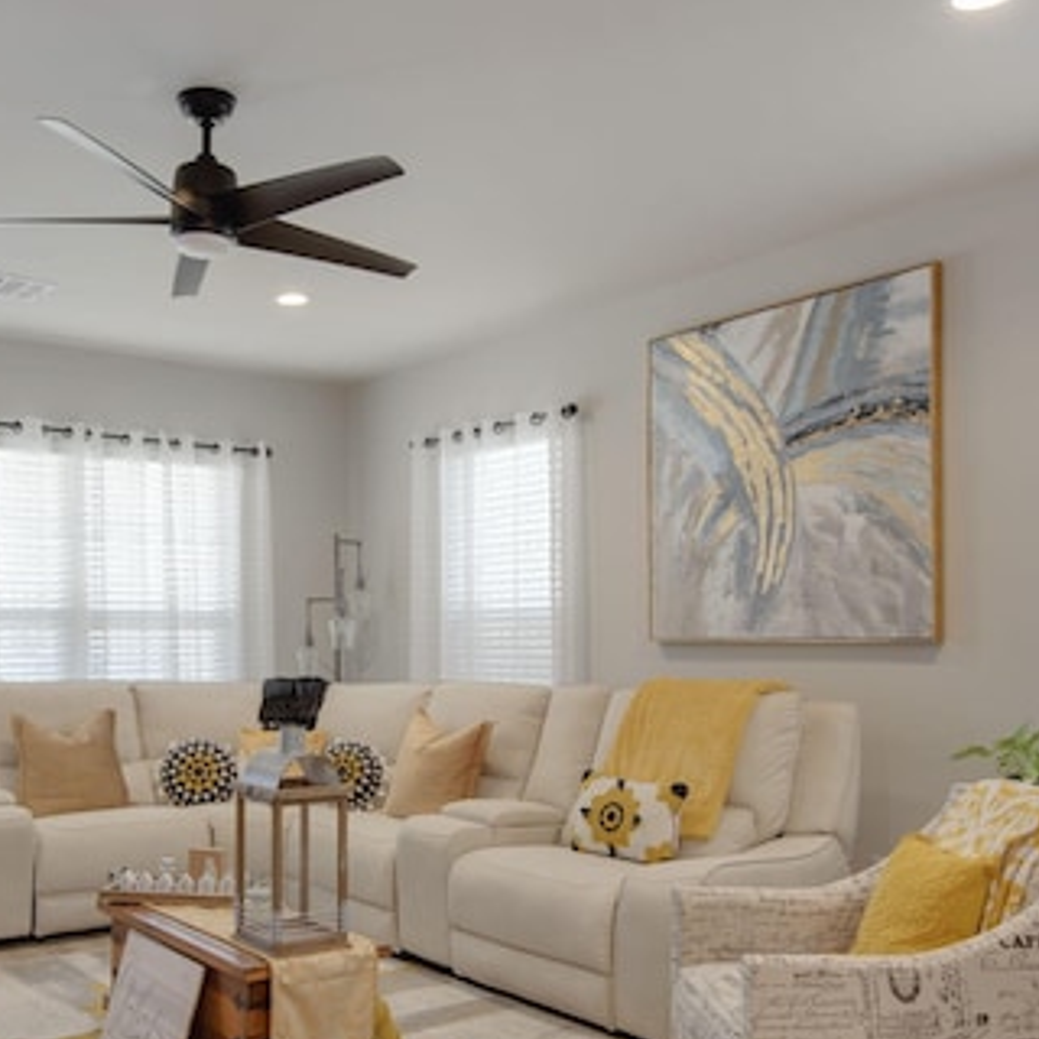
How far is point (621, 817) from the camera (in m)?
3.910
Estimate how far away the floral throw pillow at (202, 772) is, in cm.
527.3
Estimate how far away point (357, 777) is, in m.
5.059
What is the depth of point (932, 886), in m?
2.402
